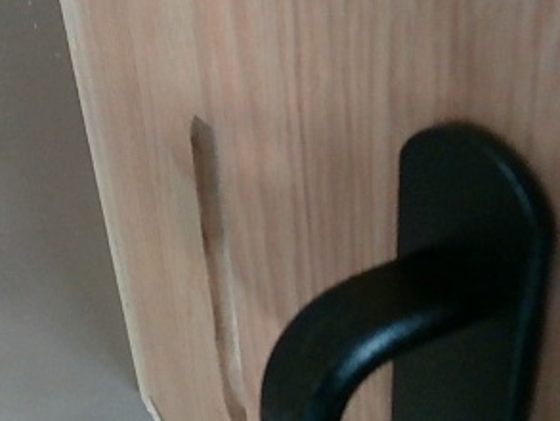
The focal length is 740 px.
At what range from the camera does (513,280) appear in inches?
4.15

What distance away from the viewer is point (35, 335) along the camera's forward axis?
1.252 feet

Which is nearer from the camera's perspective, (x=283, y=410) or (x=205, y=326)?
(x=283, y=410)

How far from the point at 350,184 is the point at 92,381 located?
311 millimetres

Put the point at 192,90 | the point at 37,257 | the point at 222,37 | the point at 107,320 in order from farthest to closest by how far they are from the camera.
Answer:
the point at 107,320 > the point at 37,257 > the point at 192,90 > the point at 222,37

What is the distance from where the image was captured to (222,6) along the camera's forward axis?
17.5 cm

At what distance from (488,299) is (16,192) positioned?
284mm

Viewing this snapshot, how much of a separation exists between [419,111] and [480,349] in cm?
3.7

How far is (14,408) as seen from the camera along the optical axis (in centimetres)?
39.3

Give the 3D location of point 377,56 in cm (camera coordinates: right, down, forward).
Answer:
(1.5, -2.5, 12.5)

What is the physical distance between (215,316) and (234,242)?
5.0cm

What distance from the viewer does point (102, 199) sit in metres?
0.371

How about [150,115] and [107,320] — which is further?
[107,320]

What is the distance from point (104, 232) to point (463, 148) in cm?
29.7

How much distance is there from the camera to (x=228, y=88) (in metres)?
0.185

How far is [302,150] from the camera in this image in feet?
0.520

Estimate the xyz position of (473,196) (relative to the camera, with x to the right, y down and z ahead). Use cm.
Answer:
(2.6, -0.2, 10.8)

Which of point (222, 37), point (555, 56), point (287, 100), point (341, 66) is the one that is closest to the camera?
point (555, 56)

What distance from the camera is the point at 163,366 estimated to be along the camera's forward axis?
0.359 meters

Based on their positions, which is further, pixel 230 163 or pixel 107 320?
pixel 107 320

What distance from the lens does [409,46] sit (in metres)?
0.117

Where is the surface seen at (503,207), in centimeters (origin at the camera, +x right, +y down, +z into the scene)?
(2.9, 0.0, 10.3)

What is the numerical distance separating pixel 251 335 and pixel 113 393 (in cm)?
22.6
